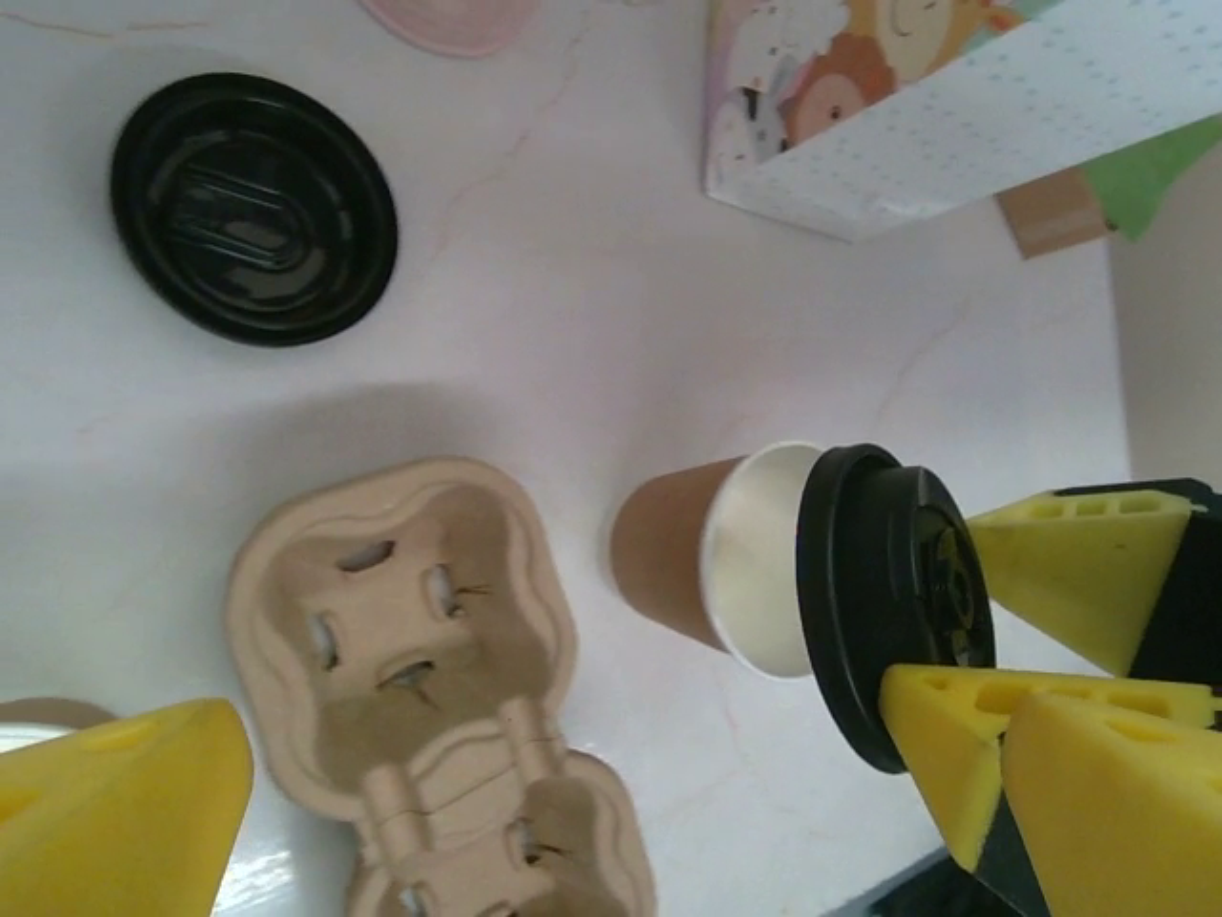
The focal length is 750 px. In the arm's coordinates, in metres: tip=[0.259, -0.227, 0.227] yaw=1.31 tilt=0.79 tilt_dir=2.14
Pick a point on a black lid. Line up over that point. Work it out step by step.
Black lid: pixel (252, 205)
Going straight down, the gripper lands at: (303, 612)
Offset right in the image ≈ -0.022 m
Offset up in the image ≈ 0.139 m
Image right, in the arm's axes = (cos(yaw), sin(yaw)) = (cos(1.31), sin(1.31)) = (0.258, 0.966)
Image up, in the arm's axes = (-sin(yaw), cos(yaw)) = (-0.966, 0.258)
Move = offset right × image right + offset up × image up = -0.022 × (0.258, 0.966) + 0.139 × (-0.966, 0.258) = (-0.140, 0.015) m
Target = tip + move = (0.259, -0.227) + (-0.140, 0.015) = (0.119, -0.212) m
Distance to move = √((-0.140)² + 0.015²) = 0.141 m
Lined up already (within 0.02 m)? 0.141 ≥ 0.02, so no
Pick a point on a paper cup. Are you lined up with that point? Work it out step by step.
Paper cup: pixel (701, 535)
Going straight down, the gripper lands at: (303, 612)
Offset right in the image ≈ 0.110 m
Offset up in the image ≈ 0.024 m
Image right, in the arm's axes = (cos(yaw), sin(yaw)) = (cos(1.31), sin(1.31)) = (0.258, 0.966)
Image up, in the arm's axes = (-sin(yaw), cos(yaw)) = (-0.966, 0.258)
Move = offset right × image right + offset up × image up = 0.110 × (0.258, 0.966) + 0.024 × (-0.966, 0.258) = (0.005, 0.112) m
Target = tip + move = (0.259, -0.227) + (0.005, 0.112) = (0.264, -0.115) m
Distance to move = √(0.005² + 0.112²) = 0.112 m
Lined up (within 0.02 m)? 0.112 ≥ 0.02, so no
